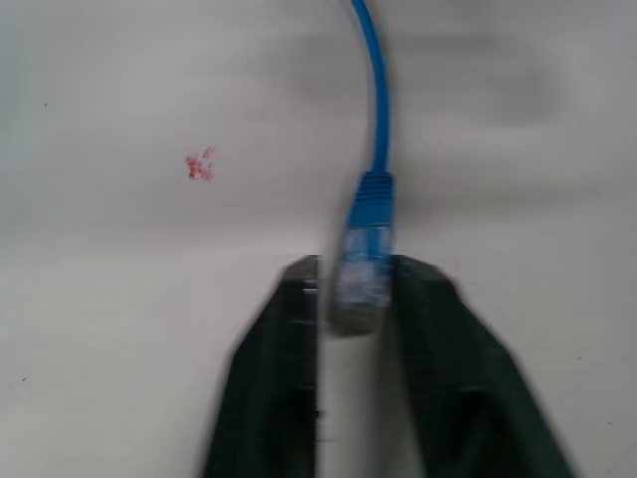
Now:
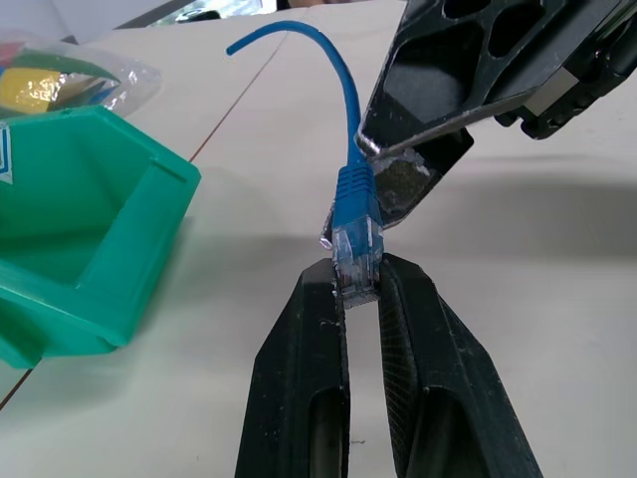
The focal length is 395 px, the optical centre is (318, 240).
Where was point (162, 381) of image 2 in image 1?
out of view
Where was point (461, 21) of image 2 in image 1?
moved
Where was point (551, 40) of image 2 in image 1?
moved
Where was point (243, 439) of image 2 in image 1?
on the gripper
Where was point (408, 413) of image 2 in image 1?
on the gripper
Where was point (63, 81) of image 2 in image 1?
out of view
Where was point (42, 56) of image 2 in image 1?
out of view
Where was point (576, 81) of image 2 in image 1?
out of view
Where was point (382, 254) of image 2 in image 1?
on the gripper
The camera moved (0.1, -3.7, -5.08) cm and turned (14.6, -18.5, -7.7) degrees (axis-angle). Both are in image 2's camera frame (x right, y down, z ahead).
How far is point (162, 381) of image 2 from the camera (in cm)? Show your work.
In image 1: out of view, so can't triangulate
Depth by eye ≈ 17.2 cm
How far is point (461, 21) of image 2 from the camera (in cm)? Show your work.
In image 1: it moved, so can't triangulate
Depth by eye ≈ 7.8 cm
